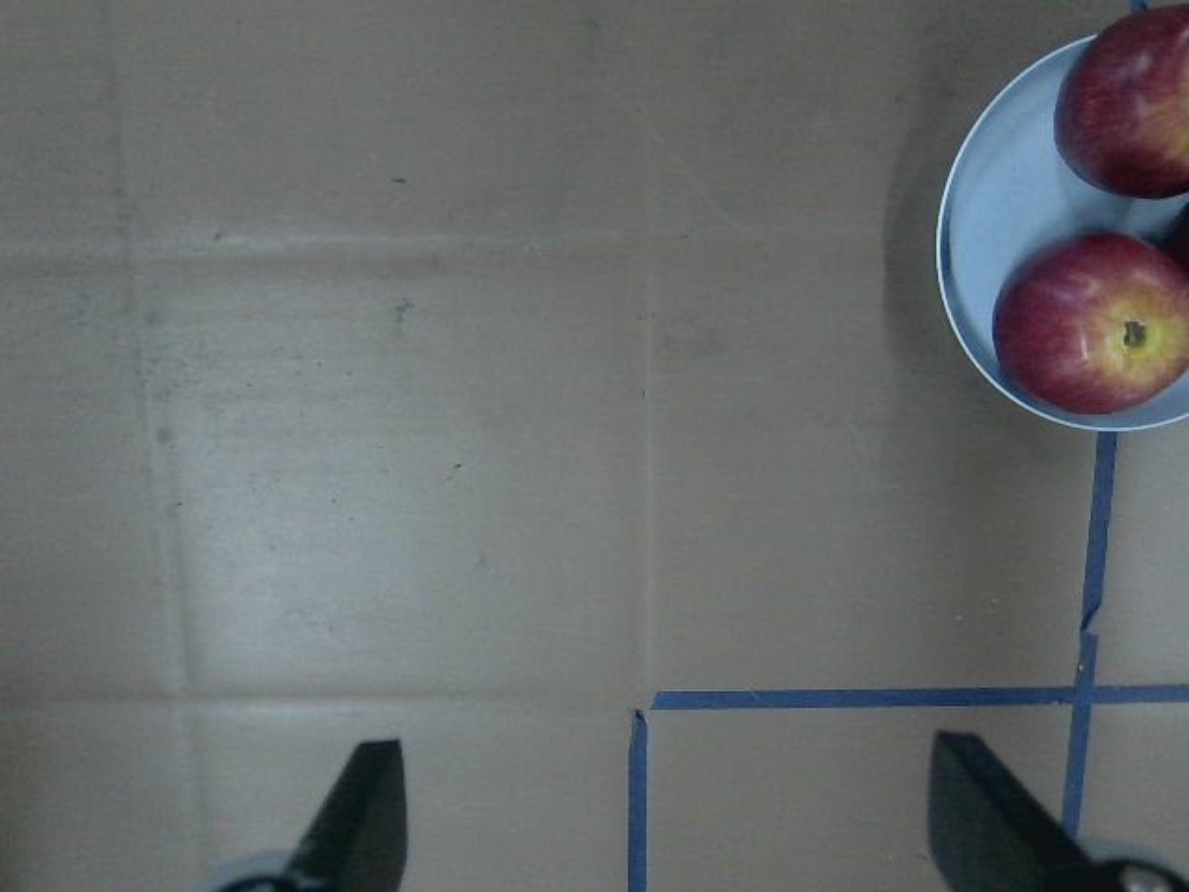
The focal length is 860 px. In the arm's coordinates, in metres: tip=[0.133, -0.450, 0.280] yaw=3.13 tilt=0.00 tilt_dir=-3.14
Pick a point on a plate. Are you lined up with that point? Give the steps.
Plate: pixel (1013, 199)
Spot straight below the gripper: (626, 505)
Error right in the picture ≈ 0.187 m
Error up in the picture ≈ 0.144 m
Picture right, in the arm's axes = (cos(yaw), sin(yaw)) = (cos(3.13), sin(3.13)) = (-1.000, 0.012)
Picture up, in the arm's axes = (-sin(yaw), cos(yaw)) = (-0.012, -1.000)
Move = error right × picture right + error up × picture up = 0.187 × (-1.000, 0.012) + 0.144 × (-0.012, -1.000) = (-0.189, -0.142) m
Target = tip + move = (0.133, -0.450) + (-0.189, -0.142) = (-0.056, -0.592) m
Length of the move = √((-0.189)² + (-0.142)²) = 0.236 m
Lined up (within 0.02 m)? 0.236 ≥ 0.02, so no
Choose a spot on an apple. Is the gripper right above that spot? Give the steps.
Apple: pixel (1091, 314)
Spot straight below the gripper: (626, 505)
Error right in the picture ≈ 0.192 m
Error up in the picture ≈ 0.087 m
Picture right, in the arm's axes = (cos(yaw), sin(yaw)) = (cos(3.13), sin(3.13)) = (-1.000, 0.012)
Picture up, in the arm's axes = (-sin(yaw), cos(yaw)) = (-0.012, -1.000)
Move = error right × picture right + error up × picture up = 0.192 × (-1.000, 0.012) + 0.087 × (-0.012, -1.000) = (-0.193, -0.085) m
Target = tip + move = (0.133, -0.450) + (-0.193, -0.085) = (-0.060, -0.535) m
Length of the move = √((-0.193)² + (-0.085)²) = 0.211 m
Lined up (within 0.02 m)? 0.211 ≥ 0.02, so no
